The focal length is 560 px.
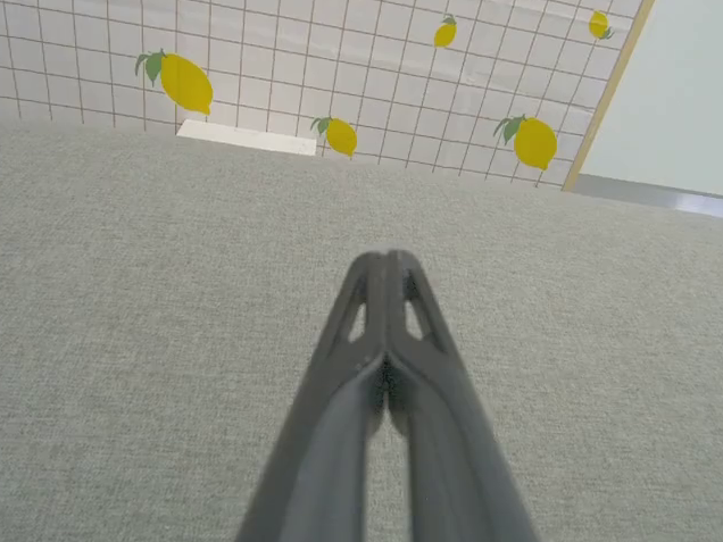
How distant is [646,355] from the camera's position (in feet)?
0.95

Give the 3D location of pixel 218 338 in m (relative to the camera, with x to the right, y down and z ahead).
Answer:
(-0.063, 0.029, 0.249)

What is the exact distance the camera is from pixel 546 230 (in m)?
0.38

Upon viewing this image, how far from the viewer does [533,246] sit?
14.15 inches

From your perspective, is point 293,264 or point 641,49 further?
point 641,49

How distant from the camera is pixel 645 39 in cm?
100.5

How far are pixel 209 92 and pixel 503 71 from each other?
0.47 meters

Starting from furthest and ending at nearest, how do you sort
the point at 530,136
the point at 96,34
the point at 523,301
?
1. the point at 530,136
2. the point at 96,34
3. the point at 523,301

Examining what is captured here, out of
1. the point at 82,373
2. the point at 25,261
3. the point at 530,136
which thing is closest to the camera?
the point at 82,373

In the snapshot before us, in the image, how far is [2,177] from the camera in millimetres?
328

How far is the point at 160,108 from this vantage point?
0.89m

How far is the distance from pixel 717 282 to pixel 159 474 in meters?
0.36

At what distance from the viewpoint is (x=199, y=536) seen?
0.19 metres

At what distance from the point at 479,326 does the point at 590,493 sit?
0.09 meters

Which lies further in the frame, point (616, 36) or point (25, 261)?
point (616, 36)

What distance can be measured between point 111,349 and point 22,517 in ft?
0.24

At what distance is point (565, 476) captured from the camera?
0.732ft

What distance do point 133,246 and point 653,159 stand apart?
1.18 metres

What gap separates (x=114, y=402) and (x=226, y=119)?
76.3 cm

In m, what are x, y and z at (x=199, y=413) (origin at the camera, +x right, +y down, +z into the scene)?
(-0.063, 0.055, 0.219)

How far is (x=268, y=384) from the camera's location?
234 mm

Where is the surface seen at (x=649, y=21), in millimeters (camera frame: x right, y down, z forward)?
(537, -466, 984)
